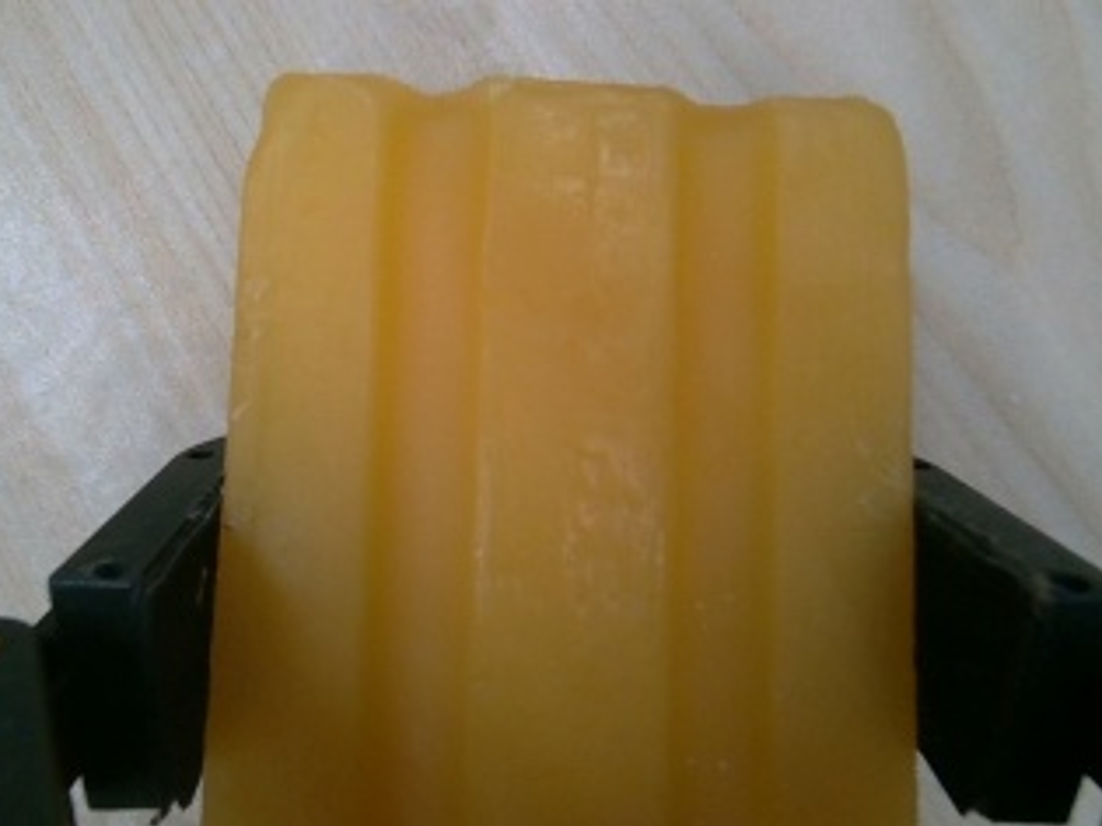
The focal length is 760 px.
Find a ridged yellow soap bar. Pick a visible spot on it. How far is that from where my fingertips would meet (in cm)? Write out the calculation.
Where the fingertips would meet: at (527, 463), depth ≈ 11.2 cm
Ridged yellow soap bar: at (564, 607), depth ≈ 6.9 cm
Forward = object depth - fingertip depth = 6.9 - 11.2 = -4.3 cm
Right of the fingertips ≈ 0.0 cm
Down from the fingertips ≈ 1.0 cm
Total distance = √(forward² + right² + down²) = √((-4.3)² + 0.0² + 1.0²) = 4.4 cm
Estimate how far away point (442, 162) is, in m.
0.074
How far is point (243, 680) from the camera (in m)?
0.072
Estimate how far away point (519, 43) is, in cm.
11.3
